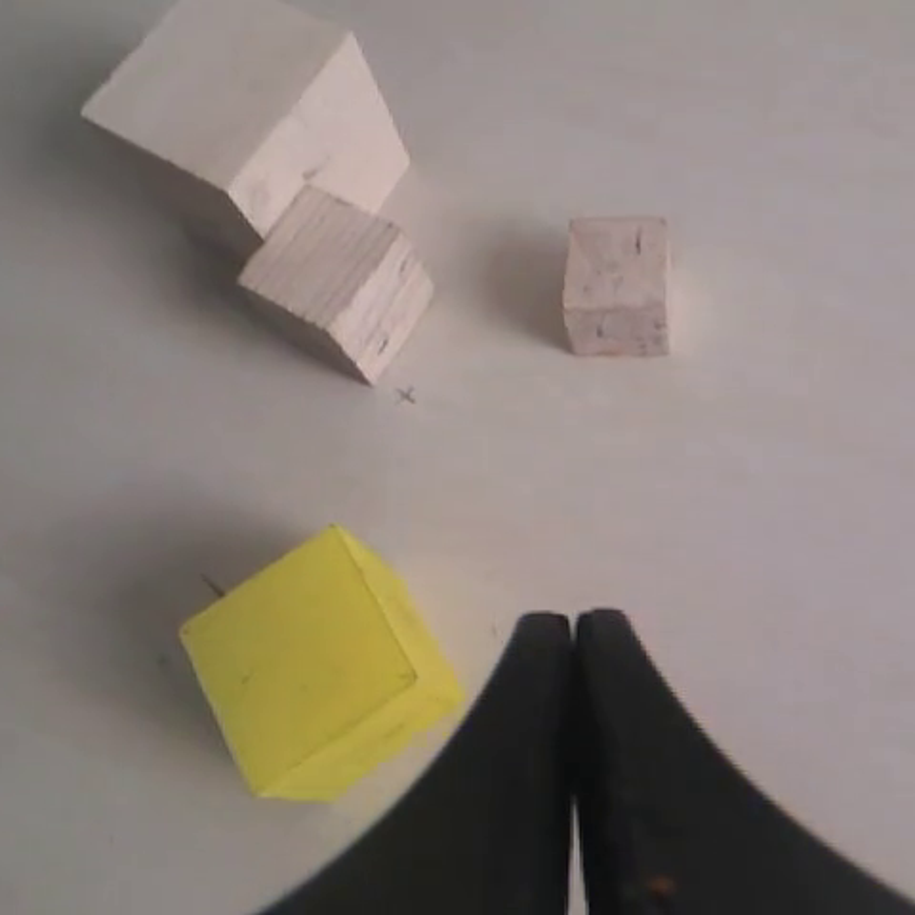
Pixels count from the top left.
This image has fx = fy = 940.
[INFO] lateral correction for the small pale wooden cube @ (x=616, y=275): 0.022 metres right.
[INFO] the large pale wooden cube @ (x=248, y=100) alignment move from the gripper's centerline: 0.116 metres left, then 0.062 metres up.
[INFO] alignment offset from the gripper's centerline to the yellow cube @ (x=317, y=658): 0.076 metres left, then 0.100 metres down.
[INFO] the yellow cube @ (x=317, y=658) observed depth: 0.296 metres.
